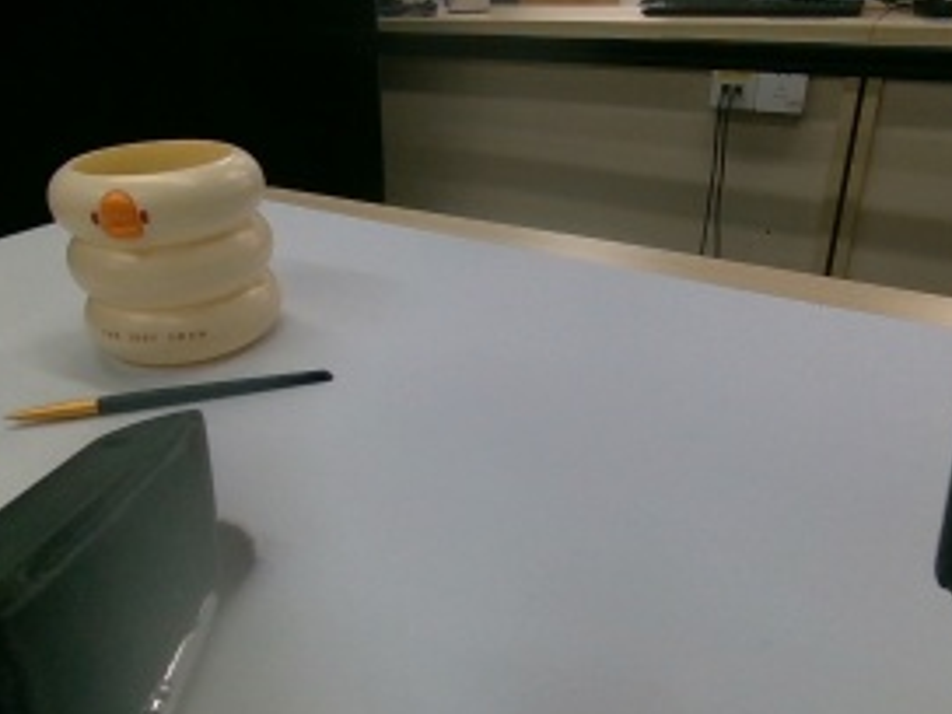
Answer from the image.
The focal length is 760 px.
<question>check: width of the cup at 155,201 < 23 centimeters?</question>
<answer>yes</answer>
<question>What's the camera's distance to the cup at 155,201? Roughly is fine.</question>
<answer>35 centimeters</answer>
